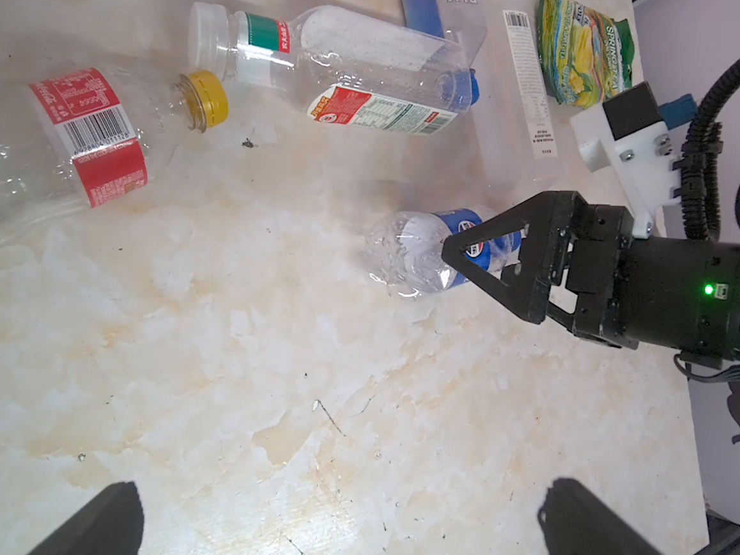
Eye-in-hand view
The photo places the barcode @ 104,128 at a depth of 0.208 m.
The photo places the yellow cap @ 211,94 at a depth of 0.252 m.
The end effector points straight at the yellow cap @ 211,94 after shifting 0.072 m left and 0.058 m up.
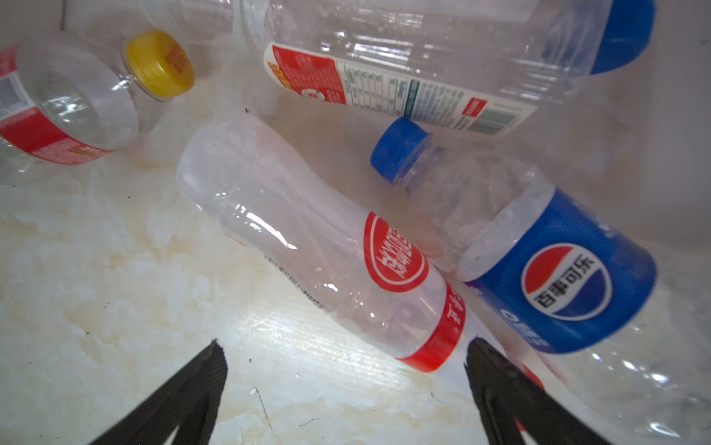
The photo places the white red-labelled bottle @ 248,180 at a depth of 0.106 m.
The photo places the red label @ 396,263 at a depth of 0.108 m.
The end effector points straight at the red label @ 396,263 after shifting 0.023 m right and 0.020 m up.
